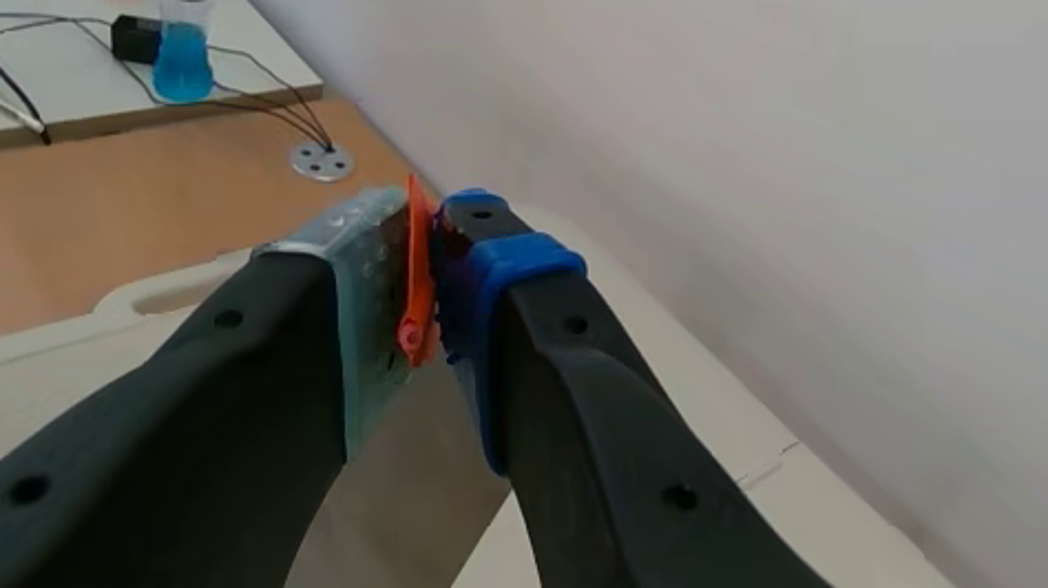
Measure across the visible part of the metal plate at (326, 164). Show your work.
Actual span: about 7.4 cm
Edges: (290, 159), (353, 166)
Span in pixels = sqrt((353 - 290)^2 + (166 - 159)^2) = 63 px
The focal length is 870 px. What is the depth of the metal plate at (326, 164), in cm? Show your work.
Distance = focal length * actual span / span in pixels = 870 * 7.4 / 63 = 102.2 cm
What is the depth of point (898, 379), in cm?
63.3
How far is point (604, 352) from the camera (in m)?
0.086
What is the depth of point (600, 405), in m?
0.076
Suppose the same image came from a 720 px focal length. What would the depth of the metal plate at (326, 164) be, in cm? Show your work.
Distance = focal length * actual span / span in pixels = 720 * 7.4 / 63 = 84.6 cm
